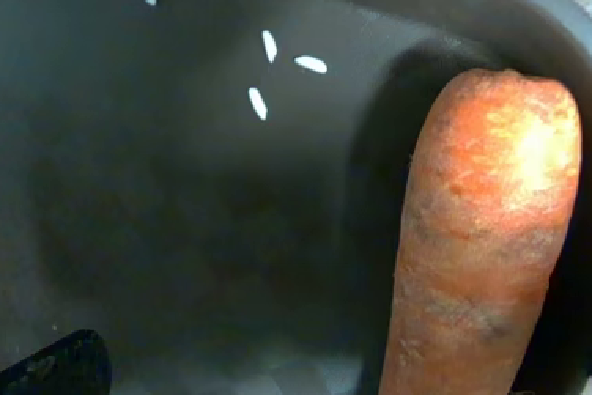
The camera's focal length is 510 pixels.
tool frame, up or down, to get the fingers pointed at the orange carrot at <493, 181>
up
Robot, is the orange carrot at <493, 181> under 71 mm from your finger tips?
yes
